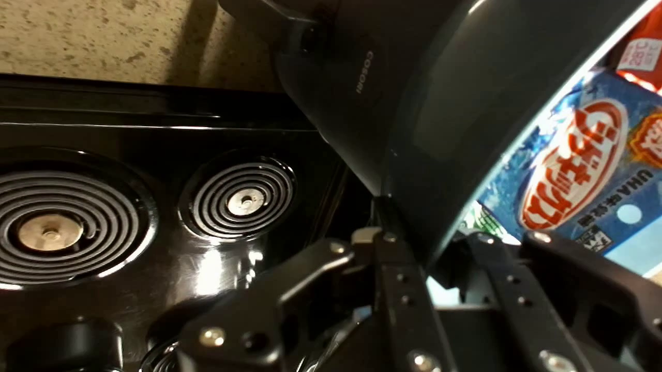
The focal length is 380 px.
Prompt: Say which is nearer to the lens: the spot at pixel (318, 257) or the spot at pixel (83, 220).
[A] the spot at pixel (318, 257)
[B] the spot at pixel (83, 220)
Response: [A]

Prompt: Say which is nearer to the lens: the spot at pixel (215, 331) or the spot at pixel (177, 16).
[A] the spot at pixel (215, 331)
[B] the spot at pixel (177, 16)
Response: [A]

Prompt: Say which is nearer to the lens: the spot at pixel (585, 324) or the spot at pixel (310, 161).
[A] the spot at pixel (585, 324)
[B] the spot at pixel (310, 161)
Response: [A]

Prompt: What is the depth value of the spot at pixel (36, 251)?
[A] 46.6 centimeters
[B] 16.0 centimeters
[C] 27.3 centimeters
Response: [A]

Prompt: Estimate the real-world distance between the spot at pixel (215, 331) and the spot at pixel (318, 257).
[A] 5.6 centimeters
[B] 3.9 centimeters
[C] 8.1 centimeters
[D] 2.7 centimeters
Response: [B]

Prompt: What distance separates the spot at pixel (177, 16) from the spot at pixel (36, 251)?
[A] 23.7 centimeters
[B] 16.9 centimeters
[C] 33.3 centimeters
[D] 12.0 centimeters
Response: [C]

